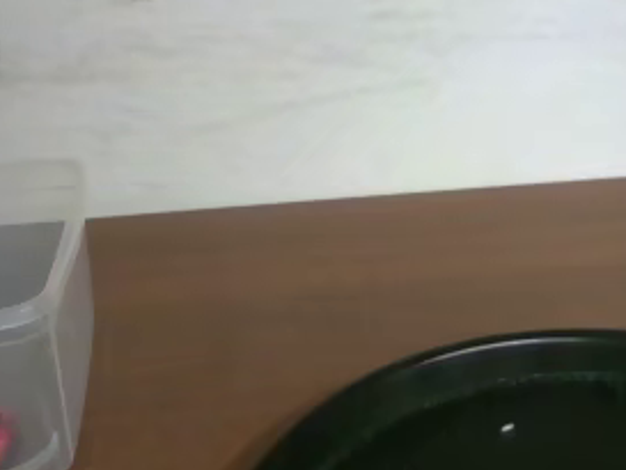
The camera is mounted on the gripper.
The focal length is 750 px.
**Question:** How far into the scene is point column 432, row 420, counting from the camera?
(A) 25.4cm (B) 36.4cm
**Answer:** B

**Question:** How far is point column 72, row 175 away from point column 308, row 464?
(A) 12.7cm (B) 4.0cm (C) 7.2cm (D) 22.5cm
**Answer:** D

**Question:** Who's farther from the camera here, point column 308, row 464 or point column 122, row 67?
(A) point column 308, row 464 (B) point column 122, row 67
**Answer:** B

**Question:** Point column 122, row 67 and point column 432, row 420: distance?
(A) 72.0cm (B) 101.4cm (C) 36.3cm (D) 51.1cm
**Answer:** C

**Question:** Pick the farther one: point column 407, row 230 or point column 72, row 175.
(A) point column 407, row 230 (B) point column 72, row 175
**Answer:** A

**Question:** Depth estimate for point column 262, row 143, please.
(A) 35.0cm (B) 20.2cm (C) 60.8cm
**Answer:** C

